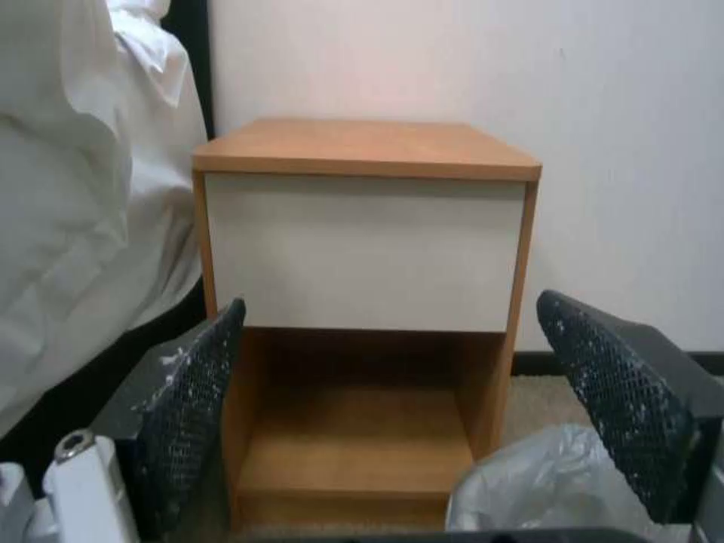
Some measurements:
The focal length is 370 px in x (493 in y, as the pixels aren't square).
Depth ordering question: pixel (259, 255) in front of pixel (539, 47) relative to the camera?
Yes.
Depth ordering question: pixel (347, 166) in front of pixel (404, 56) relative to the camera?
Yes.
Depth ordering question: pixel (637, 164) in front of pixel (412, 276) relative to the camera?
No.
Pixel (295, 265) — depth?
About 0.456 meters.
Pixel (637, 164) and pixel (295, 265): distance?
About 0.724 meters.
